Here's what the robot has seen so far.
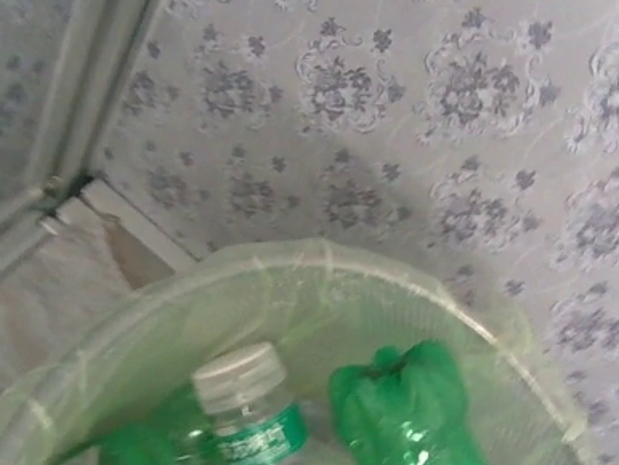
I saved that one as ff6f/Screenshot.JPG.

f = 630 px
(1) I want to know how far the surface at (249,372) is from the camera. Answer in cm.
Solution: 27.6 cm.
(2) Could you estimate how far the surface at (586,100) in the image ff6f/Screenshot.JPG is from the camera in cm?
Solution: 32.7 cm.
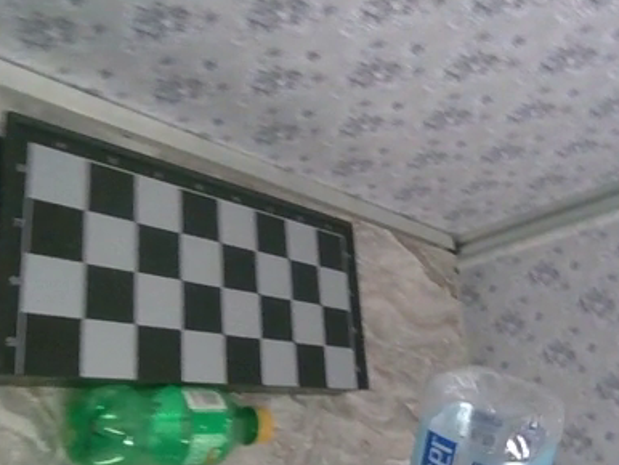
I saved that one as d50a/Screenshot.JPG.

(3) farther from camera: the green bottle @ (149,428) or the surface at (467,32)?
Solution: The surface at (467,32).
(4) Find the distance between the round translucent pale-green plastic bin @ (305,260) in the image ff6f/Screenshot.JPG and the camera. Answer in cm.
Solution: 24.9 cm.
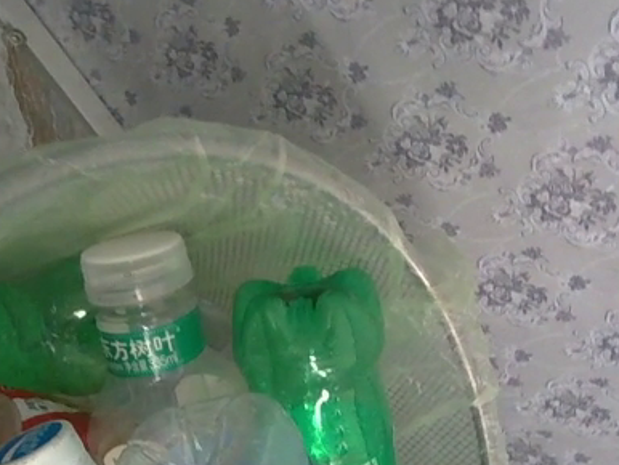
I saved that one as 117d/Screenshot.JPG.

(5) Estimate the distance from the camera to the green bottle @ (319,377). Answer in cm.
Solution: 23.8 cm.
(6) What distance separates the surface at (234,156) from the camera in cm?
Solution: 20.5 cm.
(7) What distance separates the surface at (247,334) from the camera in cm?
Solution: 24.6 cm.
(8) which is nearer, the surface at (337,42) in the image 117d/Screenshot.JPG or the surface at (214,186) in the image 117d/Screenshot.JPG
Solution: The surface at (214,186) in the image 117d/Screenshot.JPG.
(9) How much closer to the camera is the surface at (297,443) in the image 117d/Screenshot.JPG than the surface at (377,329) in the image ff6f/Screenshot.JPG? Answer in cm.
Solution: 9.7 cm.
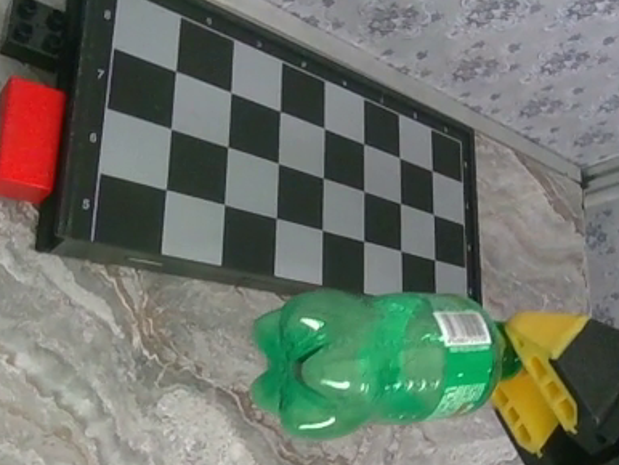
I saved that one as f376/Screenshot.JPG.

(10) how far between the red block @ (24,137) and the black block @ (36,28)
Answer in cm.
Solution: 7.6 cm.
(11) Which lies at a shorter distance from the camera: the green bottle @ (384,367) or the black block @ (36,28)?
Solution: The green bottle.
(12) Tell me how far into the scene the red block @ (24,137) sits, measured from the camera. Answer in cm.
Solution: 35.0 cm.
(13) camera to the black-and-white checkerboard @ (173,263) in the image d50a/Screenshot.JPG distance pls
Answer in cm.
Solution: 50.1 cm.
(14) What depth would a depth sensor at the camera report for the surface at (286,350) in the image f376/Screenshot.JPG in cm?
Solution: 25.0 cm.
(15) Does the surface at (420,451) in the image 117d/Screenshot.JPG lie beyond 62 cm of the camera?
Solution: No.
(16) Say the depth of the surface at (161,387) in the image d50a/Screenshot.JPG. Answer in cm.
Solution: 45.7 cm.
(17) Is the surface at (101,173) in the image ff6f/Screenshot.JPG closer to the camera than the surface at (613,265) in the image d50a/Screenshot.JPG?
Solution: Yes.
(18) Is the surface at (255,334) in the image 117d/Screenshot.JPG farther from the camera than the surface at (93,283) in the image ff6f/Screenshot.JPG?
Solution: No.
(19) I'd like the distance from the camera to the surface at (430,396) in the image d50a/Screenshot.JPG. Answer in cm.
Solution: 28.6 cm.
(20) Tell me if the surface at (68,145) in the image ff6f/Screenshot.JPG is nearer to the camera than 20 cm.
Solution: No.
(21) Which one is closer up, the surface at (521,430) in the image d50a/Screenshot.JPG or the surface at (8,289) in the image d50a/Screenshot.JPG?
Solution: The surface at (521,430) in the image d50a/Screenshot.JPG.
